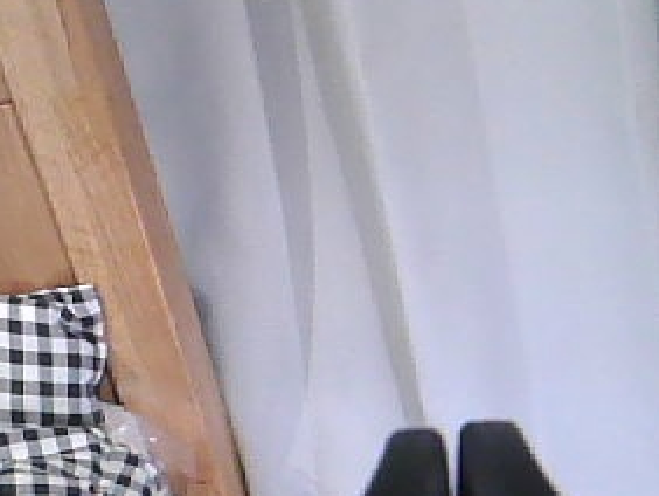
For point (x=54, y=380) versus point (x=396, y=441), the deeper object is point (x=54, y=380).
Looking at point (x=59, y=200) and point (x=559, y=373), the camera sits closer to point (x=59, y=200).
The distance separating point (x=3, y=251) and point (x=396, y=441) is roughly 80.1 cm.
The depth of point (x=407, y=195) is 88.0 cm.
